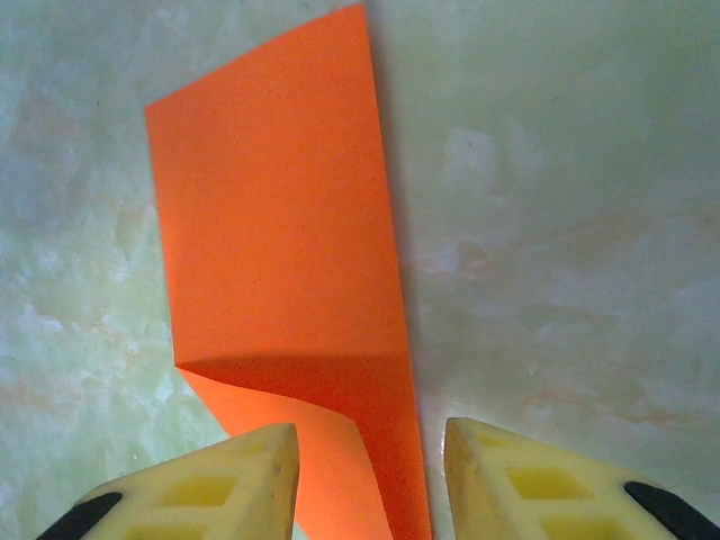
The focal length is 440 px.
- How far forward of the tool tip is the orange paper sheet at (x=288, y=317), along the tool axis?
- 52mm
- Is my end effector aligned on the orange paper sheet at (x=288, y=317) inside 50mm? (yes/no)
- yes
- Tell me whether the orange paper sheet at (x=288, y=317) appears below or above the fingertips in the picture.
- above
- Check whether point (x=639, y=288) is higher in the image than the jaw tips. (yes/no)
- yes
